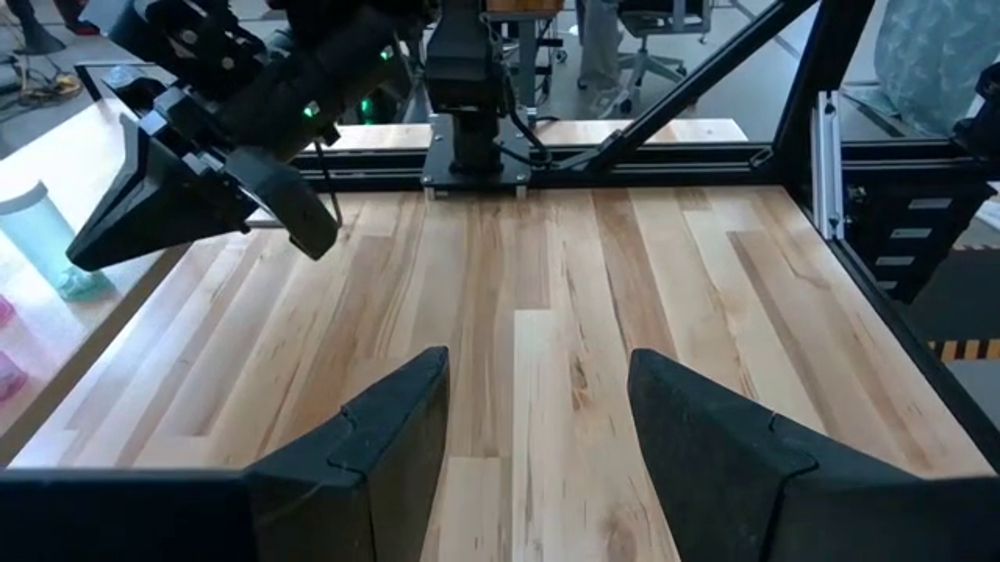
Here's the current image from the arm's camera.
In the eye-in-hand camera, how far vertically is the white cap from the gripper's approach line? Tell me briefly.
Move 0.015 m up.
Along the approach vector, what's the offset from the TCP to the white cap? Tell me briefly.
Around 0.133 m to go.
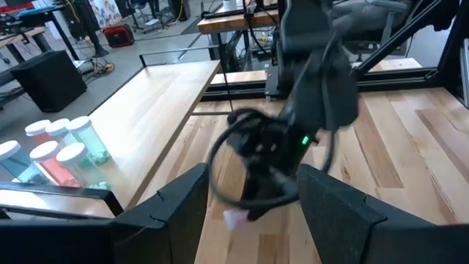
Along the approach vector, what's the offset from the TCP to the white cap at (x=34, y=129)? Tell me briefly.
Around 0.168 m to go.
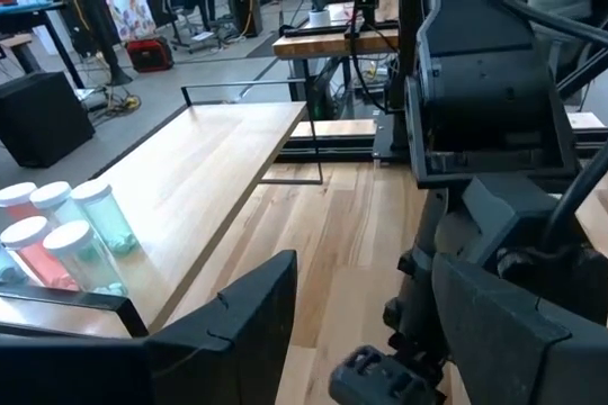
Along the approach vector, what's the offset from the TCP to the white cap at (x=27, y=231)? Tell me briefly.
Around 0.115 m to go.
